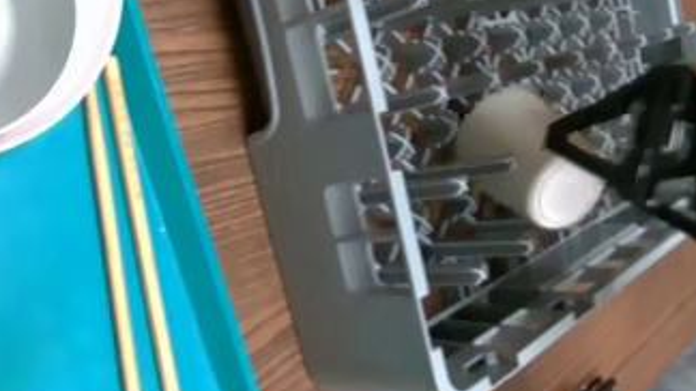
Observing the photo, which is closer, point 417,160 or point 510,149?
point 510,149

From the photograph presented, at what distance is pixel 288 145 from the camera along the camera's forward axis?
15.26 inches

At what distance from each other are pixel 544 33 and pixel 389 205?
0.309m

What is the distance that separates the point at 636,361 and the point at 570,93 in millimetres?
301

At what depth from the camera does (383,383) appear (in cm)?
38.8

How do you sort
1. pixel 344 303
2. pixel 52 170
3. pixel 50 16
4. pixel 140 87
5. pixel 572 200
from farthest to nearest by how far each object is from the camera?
pixel 572 200 → pixel 344 303 → pixel 140 87 → pixel 52 170 → pixel 50 16

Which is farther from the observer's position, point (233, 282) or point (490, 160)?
point (490, 160)

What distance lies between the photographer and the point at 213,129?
15.69 inches

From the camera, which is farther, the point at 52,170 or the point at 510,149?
the point at 510,149

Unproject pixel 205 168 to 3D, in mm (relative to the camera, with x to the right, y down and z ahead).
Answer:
(-79, -15, 394)

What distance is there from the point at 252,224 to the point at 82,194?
0.101 meters

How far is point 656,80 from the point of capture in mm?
334

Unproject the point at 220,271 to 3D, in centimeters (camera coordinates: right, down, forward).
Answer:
(-6.8, 4.1, 37.5)

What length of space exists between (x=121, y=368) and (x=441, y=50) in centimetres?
31.4

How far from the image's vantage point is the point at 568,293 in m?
0.484

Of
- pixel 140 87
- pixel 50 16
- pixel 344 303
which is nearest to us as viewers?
pixel 50 16

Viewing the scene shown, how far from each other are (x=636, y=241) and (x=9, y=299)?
460 millimetres

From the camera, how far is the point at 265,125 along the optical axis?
42.2cm

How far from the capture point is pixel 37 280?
1.072ft

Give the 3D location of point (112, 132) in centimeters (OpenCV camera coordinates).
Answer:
(-11.8, -3.2, 35.7)

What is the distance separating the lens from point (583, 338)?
644mm

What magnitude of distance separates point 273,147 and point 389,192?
0.274ft

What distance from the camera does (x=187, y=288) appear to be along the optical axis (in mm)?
377
